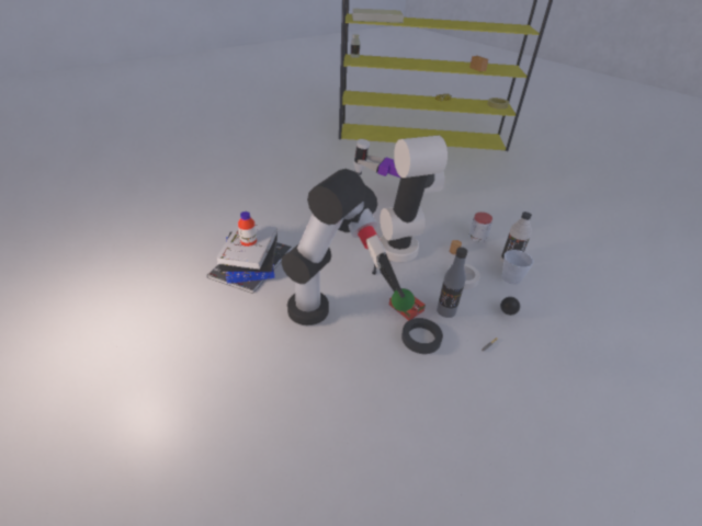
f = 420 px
Query: In three-dimensional space, how far apart are the bottle at pixel (453,285) and the surface at (473,500) (millimetres)? A rough figure will do.
Result: 528
Query: In three-dimensional space, how far apart are the surface at (547,437) and the book at pixel (247,253) (millimetres)? A rough figure will do.
Result: 949
Query: In three-dimensional space, how far apart are the surface at (519,253) and the surface at (313,321) (millimetres)? A rough figure will do.
Result: 719
Query: In three-dimensional space, how far apart are the surface at (451,246) and the surface at (657,182) (millimetres)? A rough figure will do.
Result: 1259
Query: Is it more than 600 mm from the camera to the bottle at pixel (453,285)? Reply YES or NO.
Result: YES
Query: Range to the surface at (547,437) (millimetres)? A rough figure will do.
Result: 975
Query: camera to the surface at (519,253) distance pls
Report lengths in millimetres. A rough figure will do.
Result: 1395
